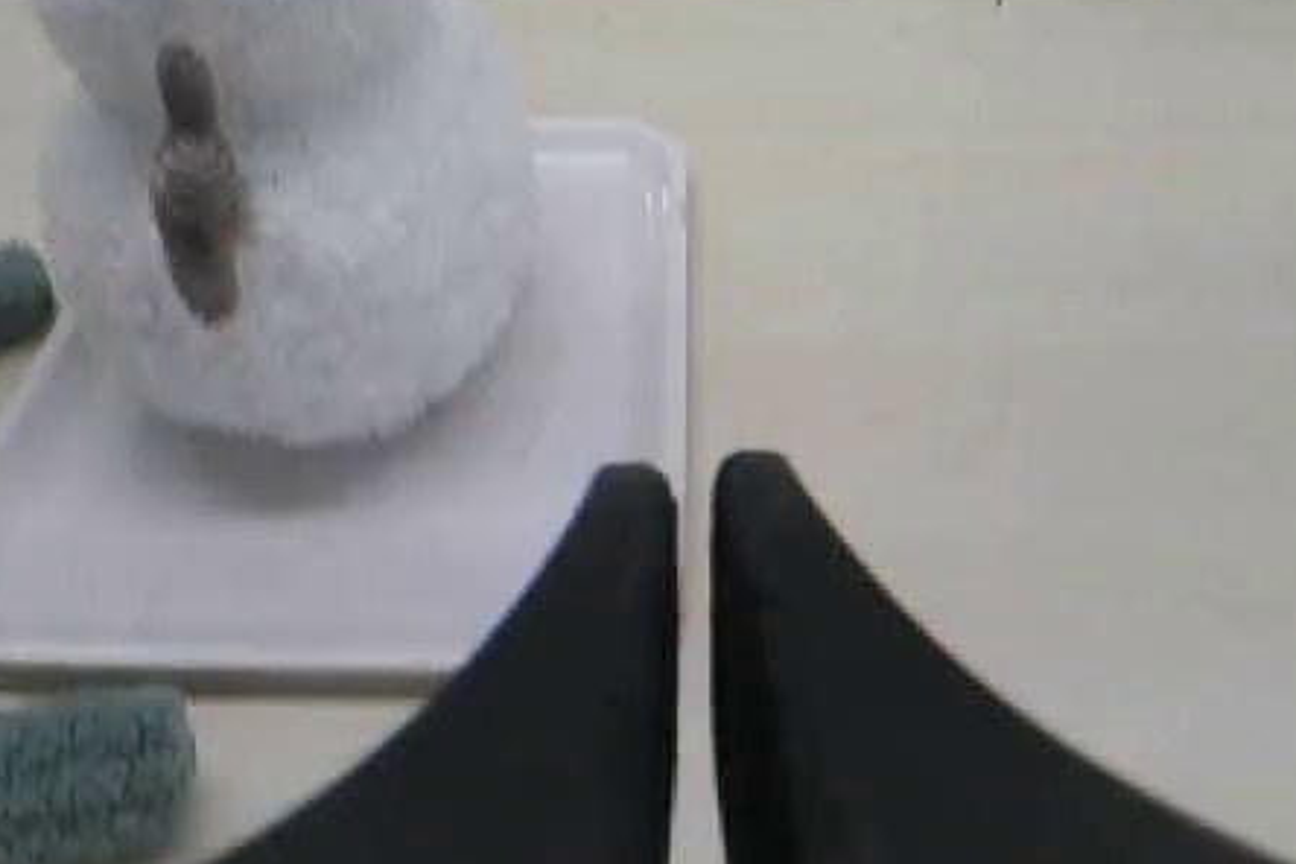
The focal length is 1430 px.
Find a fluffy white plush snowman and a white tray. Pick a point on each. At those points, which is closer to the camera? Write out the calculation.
Fluffy white plush snowman: at (293, 167), depth ≈ 33.9 cm
White tray: at (118, 541), depth ≈ 38.2 cm
Comparison: 33.9 < 38.2
Closer: fluffy white plush snowman
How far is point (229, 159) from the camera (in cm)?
32.4
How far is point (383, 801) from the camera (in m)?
0.07
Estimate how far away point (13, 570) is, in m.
0.37
